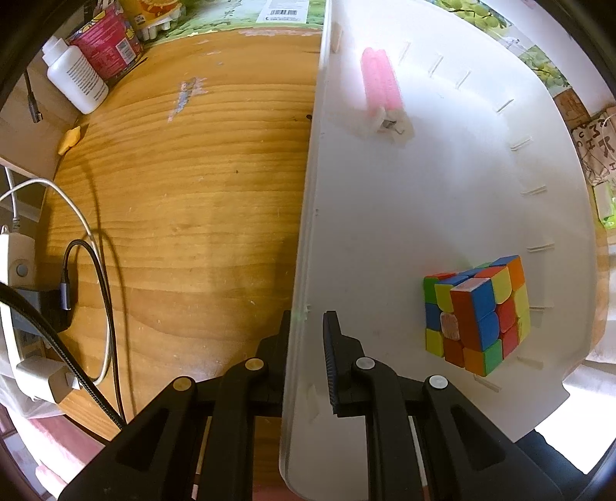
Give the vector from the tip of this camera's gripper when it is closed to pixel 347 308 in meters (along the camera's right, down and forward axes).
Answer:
(0.025, -0.002, 0.017)

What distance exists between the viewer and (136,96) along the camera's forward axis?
17.8 cm

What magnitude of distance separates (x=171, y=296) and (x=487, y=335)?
21.7cm

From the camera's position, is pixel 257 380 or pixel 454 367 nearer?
pixel 257 380

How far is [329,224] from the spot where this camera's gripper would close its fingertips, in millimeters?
62

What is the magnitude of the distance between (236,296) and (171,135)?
0.165 metres

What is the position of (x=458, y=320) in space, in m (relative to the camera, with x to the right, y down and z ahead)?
(0.085, 0.035, 0.111)

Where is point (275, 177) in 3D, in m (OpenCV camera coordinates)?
(-0.027, -0.064, 0.182)

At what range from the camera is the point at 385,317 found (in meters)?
0.149

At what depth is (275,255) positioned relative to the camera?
6.97 inches

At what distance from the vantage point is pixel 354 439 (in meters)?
0.136

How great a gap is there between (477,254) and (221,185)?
0.713 feet

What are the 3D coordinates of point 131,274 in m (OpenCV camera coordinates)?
(-0.155, 0.015, 0.164)

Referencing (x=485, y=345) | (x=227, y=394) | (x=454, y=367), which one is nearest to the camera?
(x=227, y=394)

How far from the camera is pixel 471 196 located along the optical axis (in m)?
0.164

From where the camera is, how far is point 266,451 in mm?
158

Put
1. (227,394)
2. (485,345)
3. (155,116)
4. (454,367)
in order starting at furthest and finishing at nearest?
1. (155,116)
2. (454,367)
3. (485,345)
4. (227,394)

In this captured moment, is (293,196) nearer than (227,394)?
No

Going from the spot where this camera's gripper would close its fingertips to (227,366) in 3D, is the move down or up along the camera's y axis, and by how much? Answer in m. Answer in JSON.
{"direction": "down", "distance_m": 0.051}

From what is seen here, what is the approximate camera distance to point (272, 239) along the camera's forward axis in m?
0.178

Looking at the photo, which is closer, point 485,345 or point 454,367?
point 485,345

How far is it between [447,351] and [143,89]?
39.4cm

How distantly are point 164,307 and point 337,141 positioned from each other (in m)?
0.187

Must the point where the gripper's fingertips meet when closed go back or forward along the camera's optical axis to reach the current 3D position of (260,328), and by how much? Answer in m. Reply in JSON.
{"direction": "forward", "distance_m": 0.041}

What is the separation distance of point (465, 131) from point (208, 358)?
1.015 feet

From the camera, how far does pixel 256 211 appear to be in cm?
17.9

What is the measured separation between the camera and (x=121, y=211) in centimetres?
16.8
